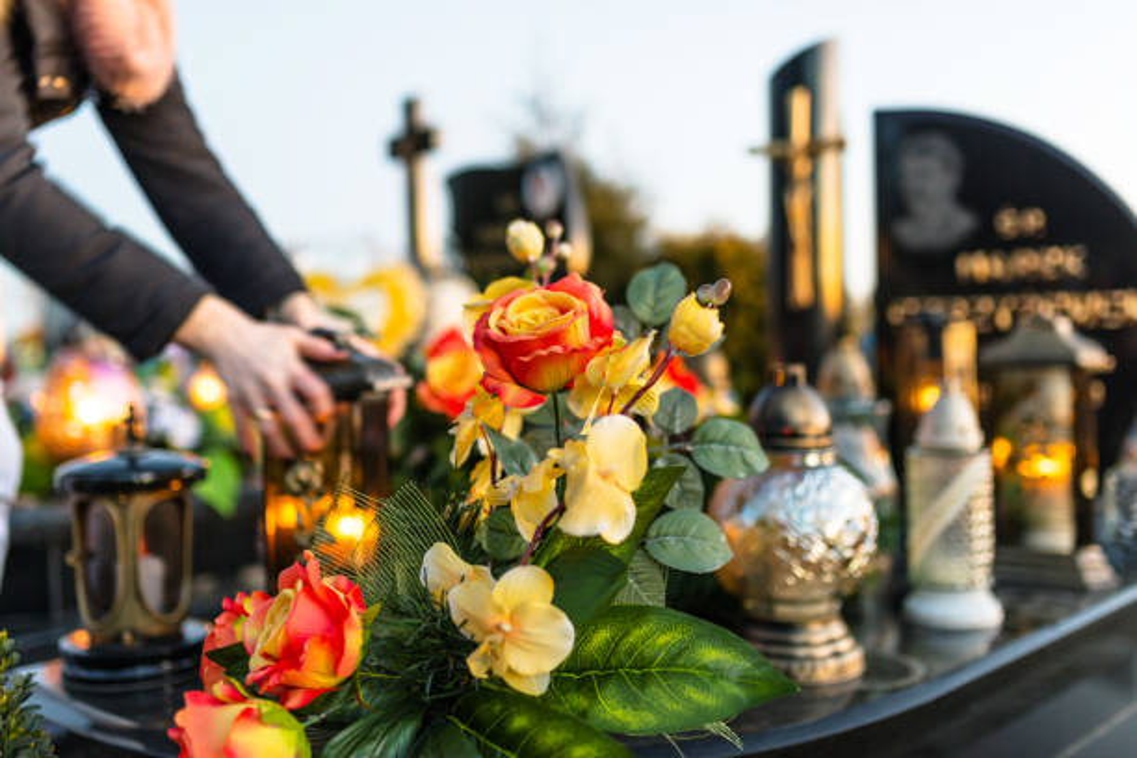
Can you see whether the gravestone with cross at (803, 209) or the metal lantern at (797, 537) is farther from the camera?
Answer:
The gravestone with cross.
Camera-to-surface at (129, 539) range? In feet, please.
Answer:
4.5 ft.
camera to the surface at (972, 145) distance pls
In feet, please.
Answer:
9.0 ft.
